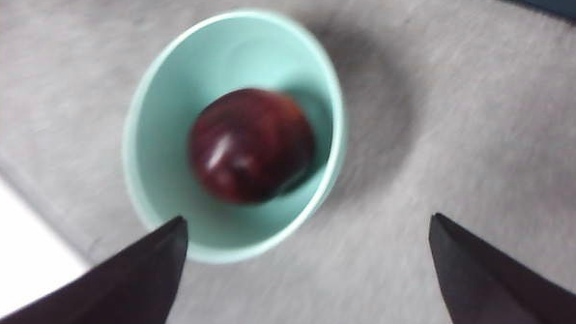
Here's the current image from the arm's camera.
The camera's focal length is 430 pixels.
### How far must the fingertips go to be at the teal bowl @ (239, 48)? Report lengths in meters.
0.152

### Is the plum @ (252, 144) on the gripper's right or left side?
left

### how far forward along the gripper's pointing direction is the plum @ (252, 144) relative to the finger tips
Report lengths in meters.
0.084

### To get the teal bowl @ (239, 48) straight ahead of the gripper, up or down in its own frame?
up

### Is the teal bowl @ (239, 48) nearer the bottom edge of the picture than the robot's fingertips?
no

